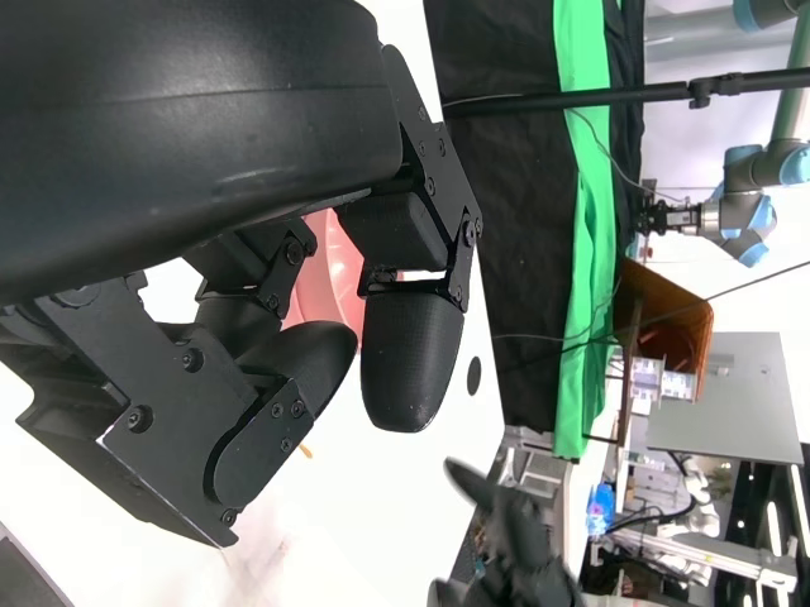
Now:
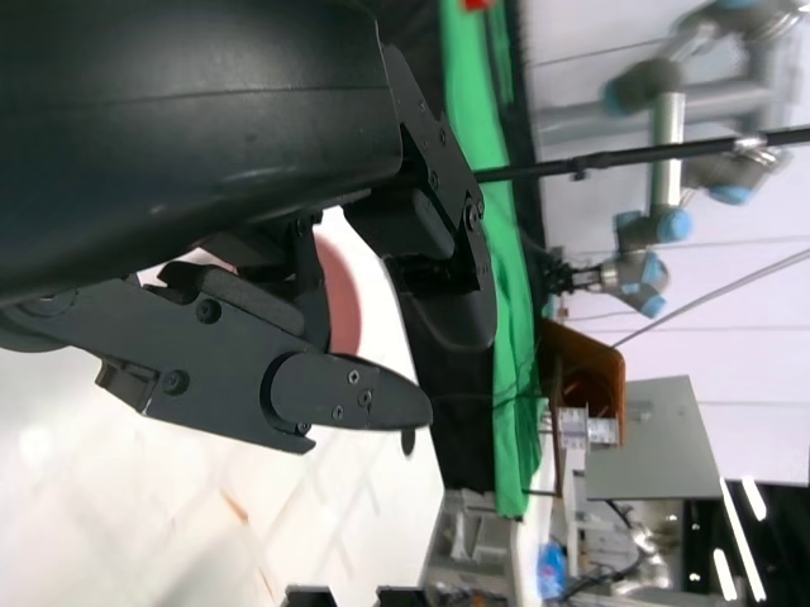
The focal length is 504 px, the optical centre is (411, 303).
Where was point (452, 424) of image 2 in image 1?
[518, 362]
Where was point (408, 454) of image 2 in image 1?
[472, 390]
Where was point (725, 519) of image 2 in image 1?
[788, 476]
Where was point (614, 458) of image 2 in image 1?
[685, 412]
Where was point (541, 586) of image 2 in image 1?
[588, 523]
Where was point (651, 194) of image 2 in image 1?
[774, 126]
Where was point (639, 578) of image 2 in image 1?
[687, 524]
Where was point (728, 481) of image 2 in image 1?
[803, 444]
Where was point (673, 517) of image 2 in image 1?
[729, 465]
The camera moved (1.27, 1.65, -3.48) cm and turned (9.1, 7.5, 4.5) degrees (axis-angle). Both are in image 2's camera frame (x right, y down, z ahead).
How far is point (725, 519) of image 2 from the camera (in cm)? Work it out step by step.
Match in image 1: (788, 476)
Lens distortion: small
Corrected for the turn = (788, 476) rotated by (-9.1, -7.5, -4.5) degrees = (728, 524)
Shift in y = 524 − 519 = 5 px, too small to triangulate
Depth ≈ 449.7 cm
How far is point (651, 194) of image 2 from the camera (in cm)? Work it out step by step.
Match in image 1: (774, 126)
Lens distortion: small
Corrected for the turn = (774, 126) rotated by (-9.1, -7.5, -4.5) degrees = (659, 200)
Shift in x = 659 − 651 = 8 px, too small to triangulate
Depth ≈ 113.5 cm
